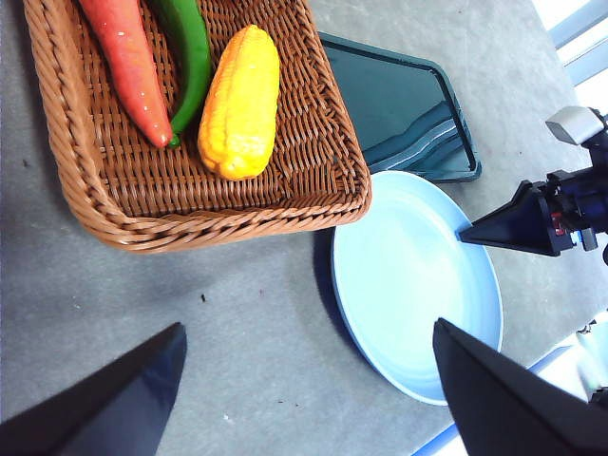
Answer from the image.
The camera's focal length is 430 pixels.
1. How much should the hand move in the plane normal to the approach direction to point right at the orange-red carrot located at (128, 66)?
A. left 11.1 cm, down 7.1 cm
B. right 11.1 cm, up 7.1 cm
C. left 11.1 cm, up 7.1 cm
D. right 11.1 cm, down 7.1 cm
C.
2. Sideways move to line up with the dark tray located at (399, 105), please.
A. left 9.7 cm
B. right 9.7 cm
B.
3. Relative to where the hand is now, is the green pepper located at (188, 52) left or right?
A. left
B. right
A.
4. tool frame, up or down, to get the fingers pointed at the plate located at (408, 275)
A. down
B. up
A.
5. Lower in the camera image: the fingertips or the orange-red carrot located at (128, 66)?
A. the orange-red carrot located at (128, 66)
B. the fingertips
B.
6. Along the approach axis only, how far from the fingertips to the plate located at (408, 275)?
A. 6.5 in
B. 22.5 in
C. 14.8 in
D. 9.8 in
D.
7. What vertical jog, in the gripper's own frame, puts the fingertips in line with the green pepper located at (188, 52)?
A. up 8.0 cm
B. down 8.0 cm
A.
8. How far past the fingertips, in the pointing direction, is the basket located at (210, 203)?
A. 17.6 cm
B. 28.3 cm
A.
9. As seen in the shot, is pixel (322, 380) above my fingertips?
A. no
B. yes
A.
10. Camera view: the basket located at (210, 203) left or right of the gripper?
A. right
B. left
B.
